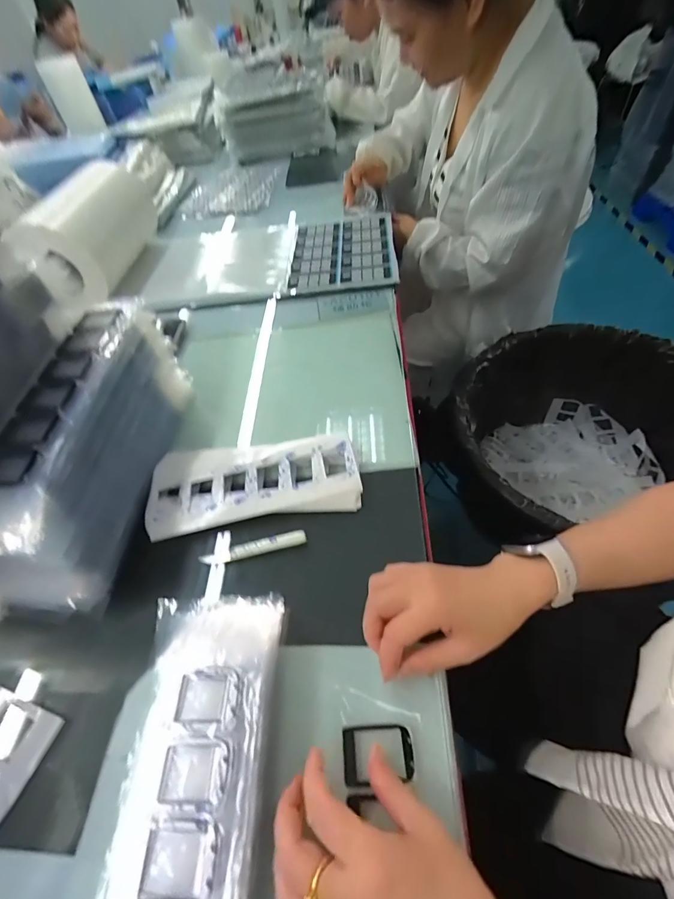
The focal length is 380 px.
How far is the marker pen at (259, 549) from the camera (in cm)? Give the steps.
Opposite edges: (200, 562), (306, 536)
True span across the line of sight ~ 11.0 cm
Apparent span = sqrt((306 - 200)**2 + (562 - 536)**2) = 109 px
Depth = focal length * true span / apparent span = 380 * 11.0 / 109 = 38.3 cm
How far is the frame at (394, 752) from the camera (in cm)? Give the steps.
Opposite edges: (343, 756), (413, 756)
True span across the line of sight ~ 5.2 cm
Apparent span = 413 - 343 = 70 px
Depth = focal length * true span / apparent span = 380 * 5.2 / 70 = 28.2 cm
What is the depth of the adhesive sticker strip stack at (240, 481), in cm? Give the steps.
Opposite edges: (146, 504), (360, 471)
True span across the line of sight ~ 24.1 cm
Apparent span = sqrt((360 - 146)**2 + (504 - 471)**2) = 217 px
Depth = focal length * true span / apparent span = 380 * 24.1 / 217 = 42.2 cm
